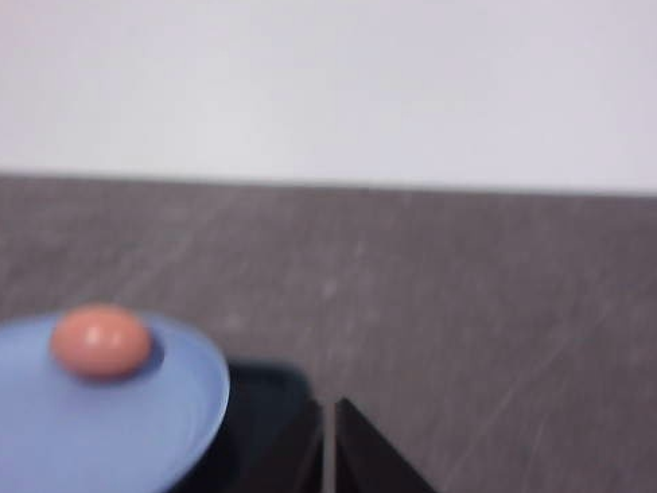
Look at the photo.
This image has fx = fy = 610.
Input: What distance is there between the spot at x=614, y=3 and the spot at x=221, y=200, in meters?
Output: 0.467 meters
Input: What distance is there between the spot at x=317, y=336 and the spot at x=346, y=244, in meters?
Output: 0.166 meters
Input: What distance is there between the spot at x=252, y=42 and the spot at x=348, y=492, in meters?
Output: 0.680 meters
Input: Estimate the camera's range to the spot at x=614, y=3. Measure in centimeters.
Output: 64.4 centimeters
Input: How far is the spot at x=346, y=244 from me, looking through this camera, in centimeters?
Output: 58.3 centimeters
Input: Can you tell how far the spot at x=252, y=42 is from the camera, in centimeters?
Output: 71.0 centimeters
